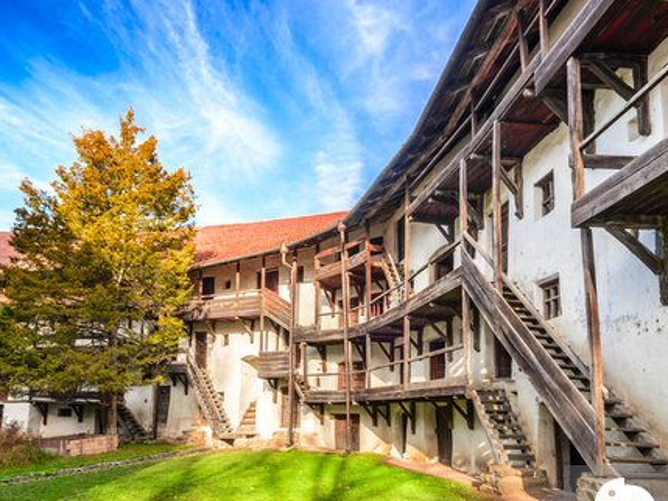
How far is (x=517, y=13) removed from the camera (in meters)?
12.0

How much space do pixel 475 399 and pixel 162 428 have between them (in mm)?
19948

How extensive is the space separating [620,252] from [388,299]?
12.5m

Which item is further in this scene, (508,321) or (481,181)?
(481,181)

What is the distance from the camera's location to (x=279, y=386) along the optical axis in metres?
24.4

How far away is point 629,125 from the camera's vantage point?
9921 millimetres

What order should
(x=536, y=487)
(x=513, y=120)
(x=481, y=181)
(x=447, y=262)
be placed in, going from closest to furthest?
(x=536, y=487) < (x=513, y=120) < (x=481, y=181) < (x=447, y=262)

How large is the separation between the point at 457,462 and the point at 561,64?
11.0m

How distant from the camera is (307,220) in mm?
30201

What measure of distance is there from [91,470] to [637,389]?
1455 cm

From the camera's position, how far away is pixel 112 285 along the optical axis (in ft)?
71.1

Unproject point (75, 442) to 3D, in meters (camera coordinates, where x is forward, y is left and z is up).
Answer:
(19.83, 9.53, -7.10)

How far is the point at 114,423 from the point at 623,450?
19243 millimetres

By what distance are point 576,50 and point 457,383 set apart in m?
7.33

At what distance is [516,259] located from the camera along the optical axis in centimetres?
1426

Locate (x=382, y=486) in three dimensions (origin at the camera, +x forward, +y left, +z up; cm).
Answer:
(1170, -103, -508)

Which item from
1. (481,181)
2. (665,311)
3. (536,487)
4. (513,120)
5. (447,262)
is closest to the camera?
(665,311)

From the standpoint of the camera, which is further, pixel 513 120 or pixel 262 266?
pixel 262 266

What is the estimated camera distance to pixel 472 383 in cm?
1260

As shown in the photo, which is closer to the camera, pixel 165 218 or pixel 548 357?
pixel 548 357

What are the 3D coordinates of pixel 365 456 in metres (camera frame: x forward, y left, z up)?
(18.05, -1.02, -6.84)

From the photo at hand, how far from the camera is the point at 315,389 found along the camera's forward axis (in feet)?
75.5

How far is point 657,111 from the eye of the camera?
9.22m
